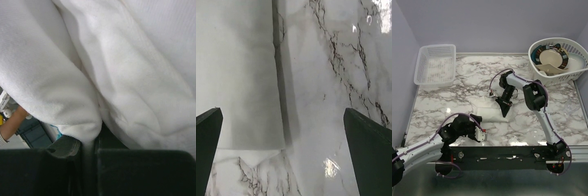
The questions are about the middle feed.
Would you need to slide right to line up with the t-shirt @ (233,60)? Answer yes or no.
No.
